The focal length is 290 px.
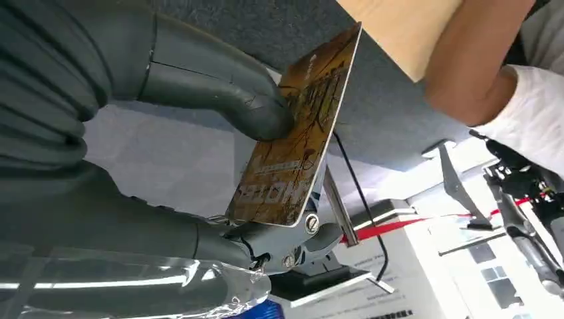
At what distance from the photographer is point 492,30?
0.376 metres

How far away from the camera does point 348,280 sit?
1.043 meters

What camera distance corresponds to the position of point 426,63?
480 millimetres

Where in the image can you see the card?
(299, 133)

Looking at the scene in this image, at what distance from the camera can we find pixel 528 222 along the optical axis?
1521mm
